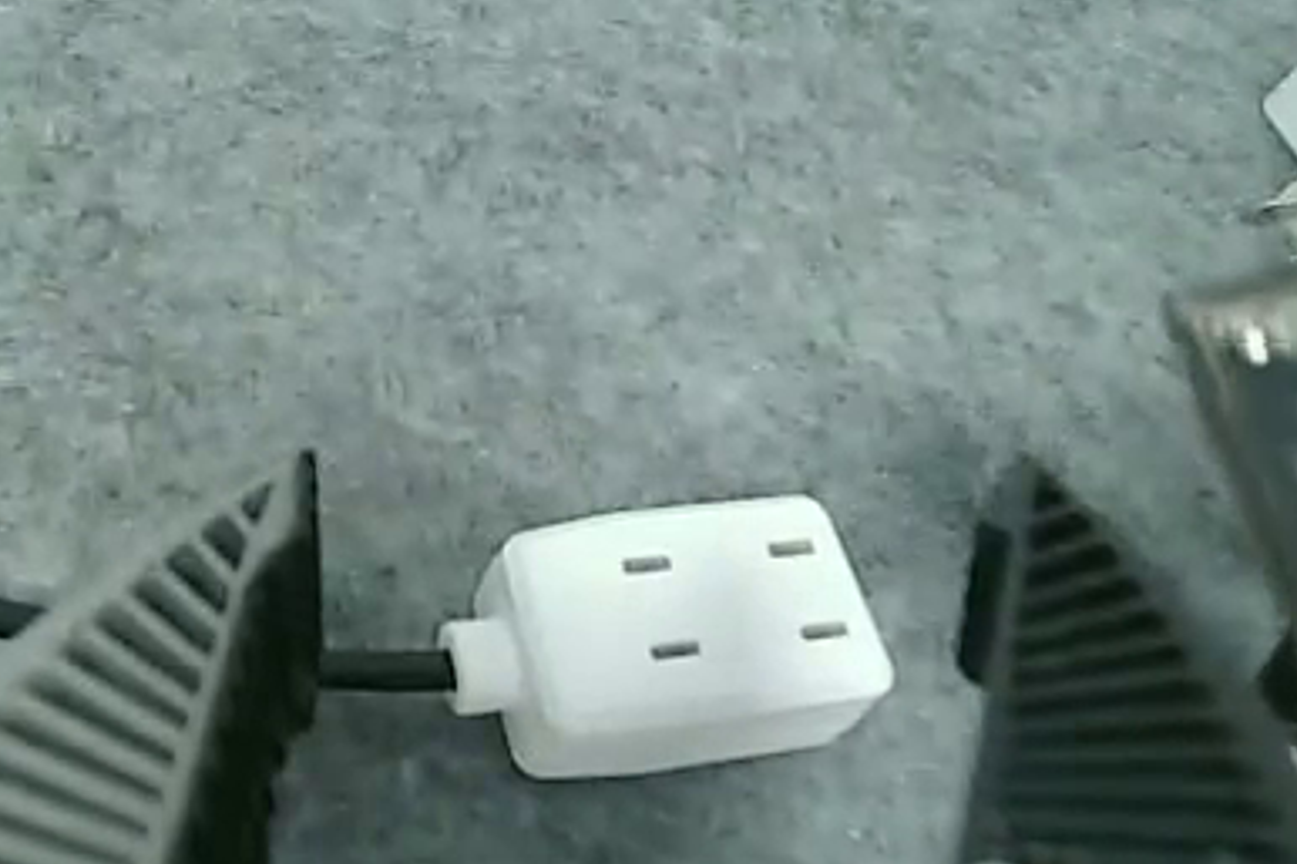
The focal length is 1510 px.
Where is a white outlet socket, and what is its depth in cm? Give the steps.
Position in the image: (677, 633)
Endpoints: (453, 672), (864, 607)
Span in pixels = sqrt((864 - 453)**2 + (672 - 607)**2) = 416 px
Actual span ~ 5.5 cm
Depth = focal length * actual span / span in pixels = 1510 * 5.5 / 416 = 20.0 cm
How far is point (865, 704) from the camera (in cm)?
19.4
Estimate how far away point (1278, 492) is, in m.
0.12
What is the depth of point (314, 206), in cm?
24.2
